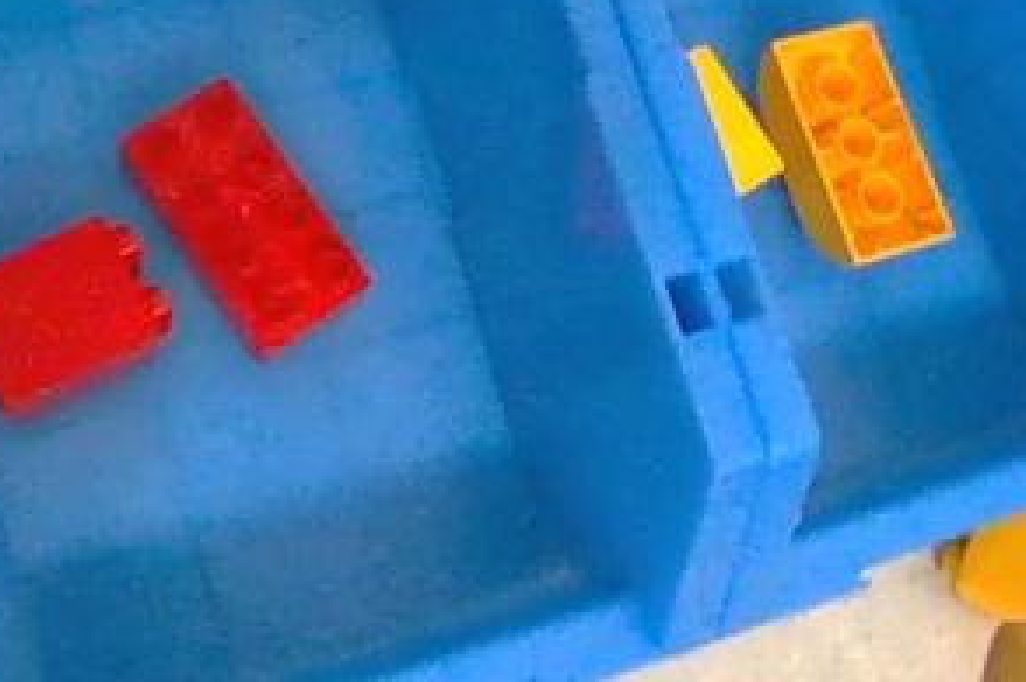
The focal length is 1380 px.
Measured across, the red lego at (278, 264) comes to 3.2 cm.
The length of the red lego at (278, 264) is about 6.3 cm.
The camera depth at the yellow lego at (838, 117) is 37.5 cm.
